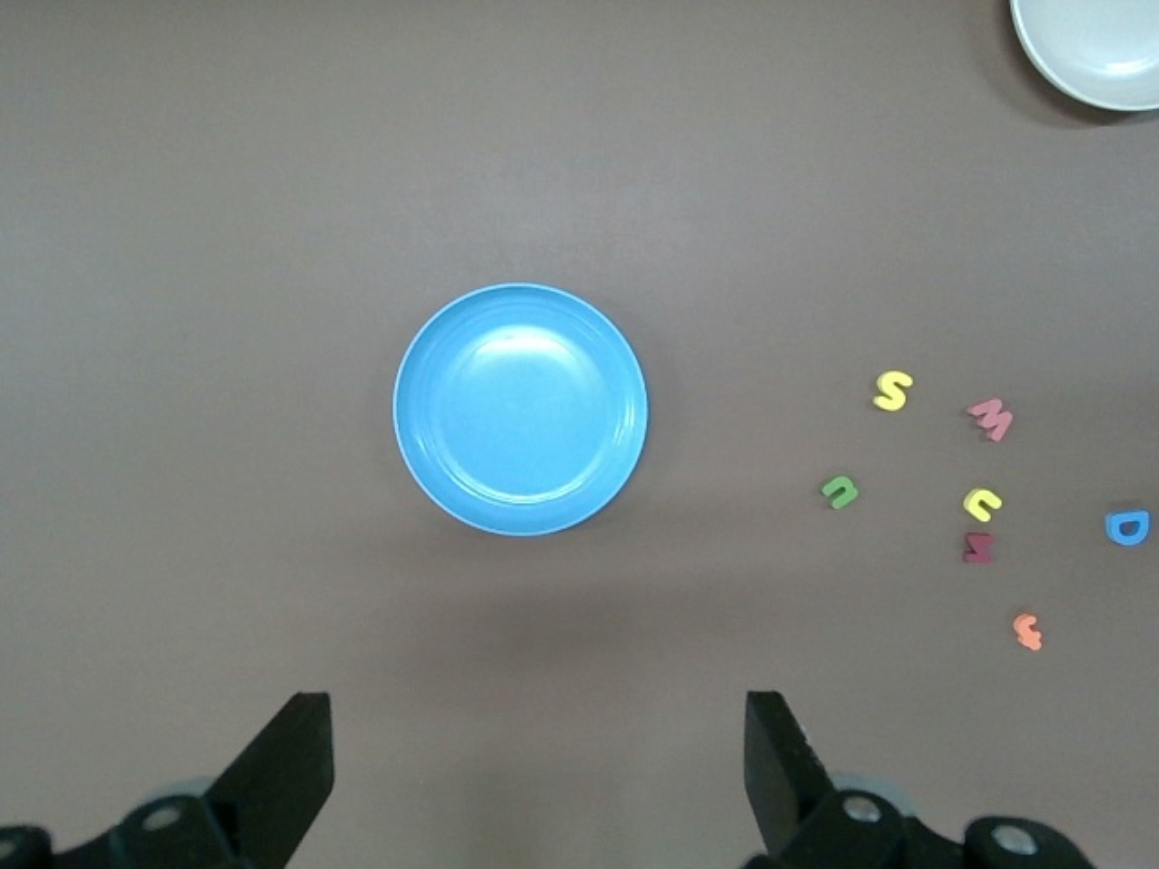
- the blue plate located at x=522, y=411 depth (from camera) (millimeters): 563
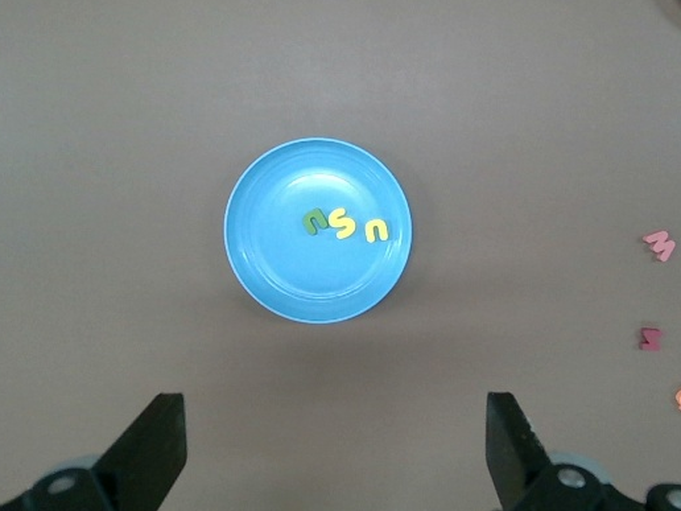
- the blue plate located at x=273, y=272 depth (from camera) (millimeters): 559
